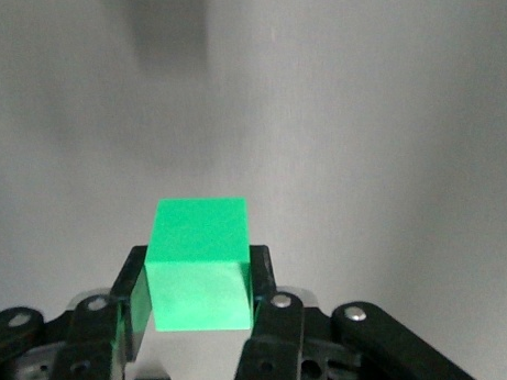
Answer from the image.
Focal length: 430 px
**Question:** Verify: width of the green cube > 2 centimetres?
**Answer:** Yes

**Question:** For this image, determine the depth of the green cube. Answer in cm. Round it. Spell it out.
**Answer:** Fourteen centimetres

